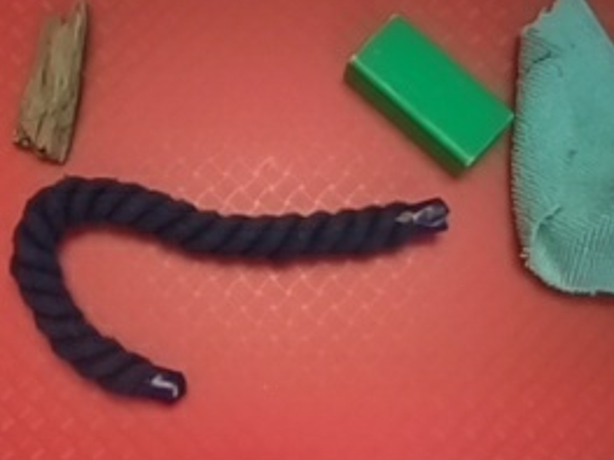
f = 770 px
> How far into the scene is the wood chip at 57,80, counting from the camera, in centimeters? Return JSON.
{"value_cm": 28.9}
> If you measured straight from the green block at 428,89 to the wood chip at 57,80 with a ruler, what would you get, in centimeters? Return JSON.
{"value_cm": 13.8}
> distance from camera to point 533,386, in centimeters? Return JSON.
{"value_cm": 28.7}
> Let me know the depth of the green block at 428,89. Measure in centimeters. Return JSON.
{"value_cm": 30.1}
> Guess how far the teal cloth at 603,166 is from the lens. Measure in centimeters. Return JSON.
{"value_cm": 29.7}
